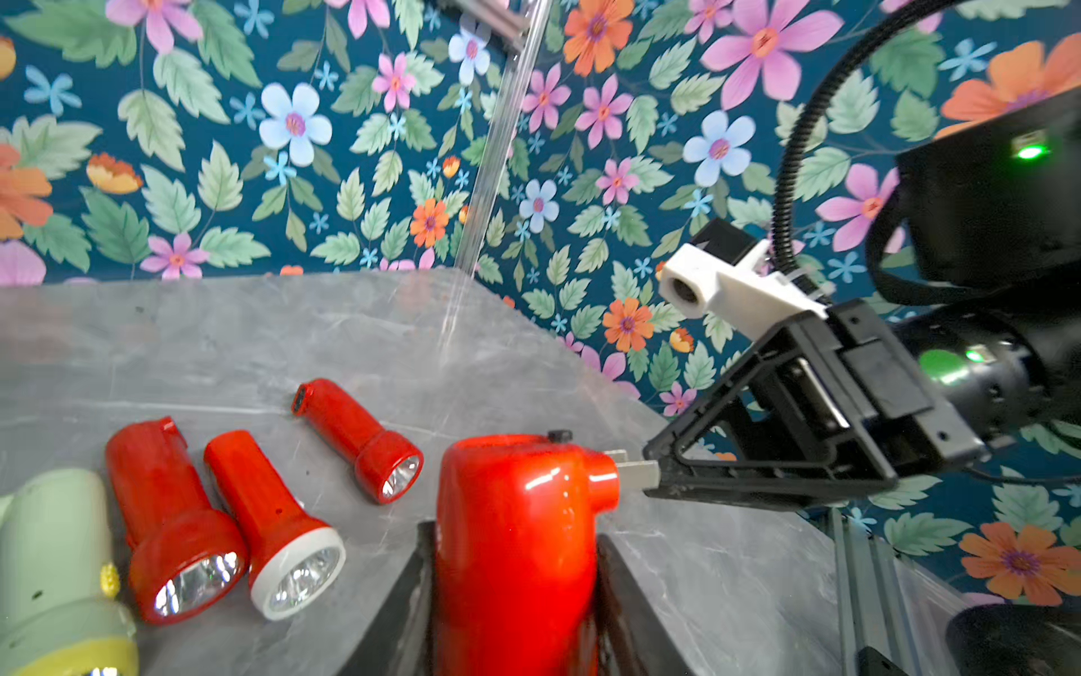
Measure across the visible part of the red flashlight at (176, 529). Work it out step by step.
True size ~ 12.1 cm
Opposite edges: (142, 422), (203, 610)
Apparent size = sqrt((203 - 142)**2 + (610 - 422)**2) = 198 px
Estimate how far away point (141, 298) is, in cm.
39.1
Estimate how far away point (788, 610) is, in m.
0.35
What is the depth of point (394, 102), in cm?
55.3
